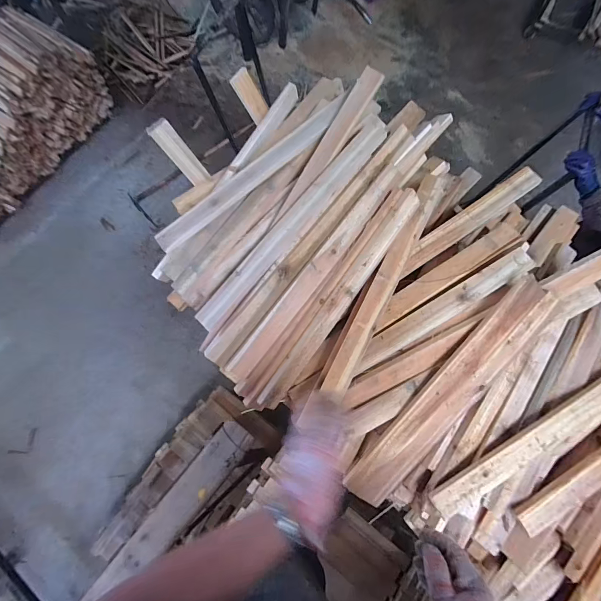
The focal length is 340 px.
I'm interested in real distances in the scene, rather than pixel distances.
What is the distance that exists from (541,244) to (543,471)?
467mm

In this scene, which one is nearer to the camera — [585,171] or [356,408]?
[356,408]

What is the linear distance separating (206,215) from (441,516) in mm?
692

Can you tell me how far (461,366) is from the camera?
592 mm

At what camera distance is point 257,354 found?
64.7cm

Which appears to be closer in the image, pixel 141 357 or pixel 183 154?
pixel 183 154

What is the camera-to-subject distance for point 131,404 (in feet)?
7.331

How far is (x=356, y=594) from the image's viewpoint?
1.077 metres

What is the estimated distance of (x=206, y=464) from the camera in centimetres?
145.1

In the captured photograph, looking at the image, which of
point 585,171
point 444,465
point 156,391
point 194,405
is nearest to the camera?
point 444,465

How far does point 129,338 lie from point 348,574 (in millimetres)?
1937

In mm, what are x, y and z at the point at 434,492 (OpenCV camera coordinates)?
(229, 329, 586)

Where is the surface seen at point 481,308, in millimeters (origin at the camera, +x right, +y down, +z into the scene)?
(322, 13, 608)

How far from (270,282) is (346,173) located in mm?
253

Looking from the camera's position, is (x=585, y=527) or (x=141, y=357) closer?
(x=585, y=527)

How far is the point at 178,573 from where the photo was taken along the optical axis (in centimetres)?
31.3

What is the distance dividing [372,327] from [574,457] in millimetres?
434

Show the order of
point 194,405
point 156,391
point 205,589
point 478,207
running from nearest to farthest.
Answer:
1. point 205,589
2. point 478,207
3. point 194,405
4. point 156,391

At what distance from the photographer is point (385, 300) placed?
63.8 centimetres

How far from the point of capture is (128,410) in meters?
2.239

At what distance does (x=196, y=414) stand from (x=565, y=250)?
184.4 cm

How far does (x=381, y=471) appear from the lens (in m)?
0.619

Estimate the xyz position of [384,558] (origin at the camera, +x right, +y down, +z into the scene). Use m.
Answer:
(0.263, 0.812, 1.079)
